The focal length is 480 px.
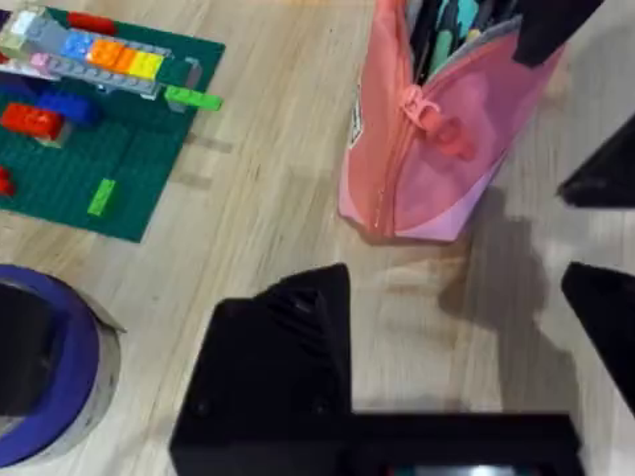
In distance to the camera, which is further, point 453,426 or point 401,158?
point 401,158

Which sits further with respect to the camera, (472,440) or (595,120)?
(595,120)

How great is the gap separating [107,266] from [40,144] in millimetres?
101

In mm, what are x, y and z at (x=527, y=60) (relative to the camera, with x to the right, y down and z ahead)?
(95, -80, 213)

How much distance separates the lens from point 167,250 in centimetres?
30.5

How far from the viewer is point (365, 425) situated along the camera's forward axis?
0.324 feet

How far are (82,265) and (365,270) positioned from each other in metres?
0.173

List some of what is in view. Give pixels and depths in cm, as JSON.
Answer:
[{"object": "purple tape roll", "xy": [72, 377], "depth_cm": 23.5}, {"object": "green brick baseplate", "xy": [61, 146], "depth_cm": 32.9}]

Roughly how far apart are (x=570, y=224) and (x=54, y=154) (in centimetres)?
33.8

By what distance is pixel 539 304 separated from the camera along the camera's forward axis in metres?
0.280

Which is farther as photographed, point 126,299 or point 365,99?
point 126,299

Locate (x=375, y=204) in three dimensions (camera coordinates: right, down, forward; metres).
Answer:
(0.032, -0.018, 0.262)

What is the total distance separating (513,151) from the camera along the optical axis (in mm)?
319

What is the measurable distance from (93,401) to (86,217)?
0.117 m

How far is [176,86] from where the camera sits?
0.924 ft

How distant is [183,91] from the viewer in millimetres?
279

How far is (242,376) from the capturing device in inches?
5.04

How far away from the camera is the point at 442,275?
11.41 inches
